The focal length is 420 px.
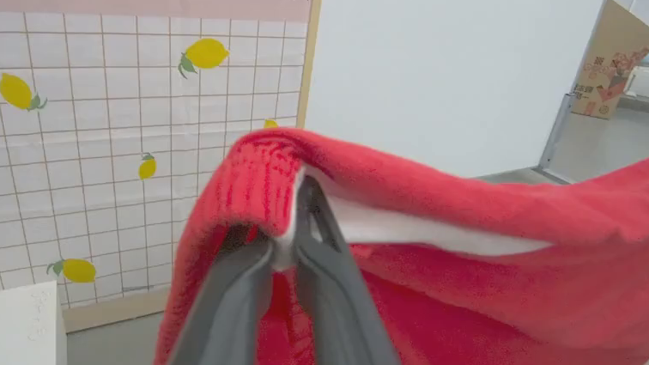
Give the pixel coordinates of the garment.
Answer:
[491, 313]

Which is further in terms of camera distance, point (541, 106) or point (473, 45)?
point (541, 106)

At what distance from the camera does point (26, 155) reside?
0.57 meters

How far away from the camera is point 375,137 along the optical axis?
3.603 ft

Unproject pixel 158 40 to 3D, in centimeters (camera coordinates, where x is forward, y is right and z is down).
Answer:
(59.5, -25.1, -21.6)

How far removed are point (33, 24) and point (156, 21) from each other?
166 millimetres

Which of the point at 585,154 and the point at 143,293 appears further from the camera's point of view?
the point at 585,154

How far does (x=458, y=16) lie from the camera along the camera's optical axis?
1.06 meters

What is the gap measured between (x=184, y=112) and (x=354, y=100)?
461 mm

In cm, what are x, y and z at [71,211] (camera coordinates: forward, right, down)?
(65.0, -42.3, 5.0)

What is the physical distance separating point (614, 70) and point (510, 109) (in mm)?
1589

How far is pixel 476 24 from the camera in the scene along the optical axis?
1.10 m

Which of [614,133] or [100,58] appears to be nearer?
[100,58]

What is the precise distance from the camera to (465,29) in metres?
1.09

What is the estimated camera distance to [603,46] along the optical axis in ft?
7.94

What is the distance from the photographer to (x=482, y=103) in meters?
1.28

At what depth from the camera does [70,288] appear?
72.0cm

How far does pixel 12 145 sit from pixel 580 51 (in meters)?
1.58
